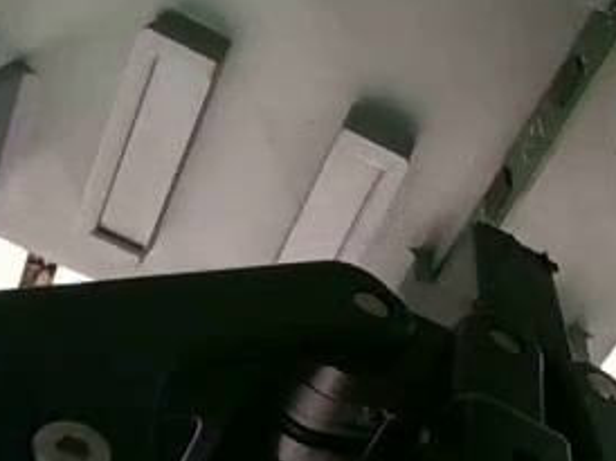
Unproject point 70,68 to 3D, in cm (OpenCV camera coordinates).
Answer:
(-5.4, -3.7, 22.1)

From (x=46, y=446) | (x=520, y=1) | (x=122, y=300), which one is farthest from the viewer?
(x=520, y=1)

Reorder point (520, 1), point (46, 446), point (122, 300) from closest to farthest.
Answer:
point (46, 446) < point (122, 300) < point (520, 1)

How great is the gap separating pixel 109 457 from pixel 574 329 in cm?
17.3

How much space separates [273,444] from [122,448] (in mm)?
35

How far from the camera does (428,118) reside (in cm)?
21.0

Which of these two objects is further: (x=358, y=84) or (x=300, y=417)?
(x=358, y=84)

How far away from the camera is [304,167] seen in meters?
0.22

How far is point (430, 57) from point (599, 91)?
0.128ft

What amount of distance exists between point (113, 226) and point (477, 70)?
0.312 ft

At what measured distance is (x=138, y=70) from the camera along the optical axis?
0.678 feet

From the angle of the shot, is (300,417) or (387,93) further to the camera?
(387,93)

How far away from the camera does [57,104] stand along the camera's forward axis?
8.87 inches

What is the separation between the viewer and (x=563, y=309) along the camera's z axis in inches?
8.85

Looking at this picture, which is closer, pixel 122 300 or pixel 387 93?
pixel 122 300

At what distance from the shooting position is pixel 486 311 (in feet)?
0.44

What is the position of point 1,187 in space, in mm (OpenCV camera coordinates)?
(-76, -10, 238)

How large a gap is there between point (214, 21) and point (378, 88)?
0.04 metres

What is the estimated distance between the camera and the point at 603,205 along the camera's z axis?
21.2cm

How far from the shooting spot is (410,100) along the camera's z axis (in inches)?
8.22

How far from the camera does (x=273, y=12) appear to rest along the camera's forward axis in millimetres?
206

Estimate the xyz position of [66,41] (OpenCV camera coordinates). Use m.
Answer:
(-0.054, -0.042, 0.218)

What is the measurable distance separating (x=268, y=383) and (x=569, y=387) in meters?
0.05
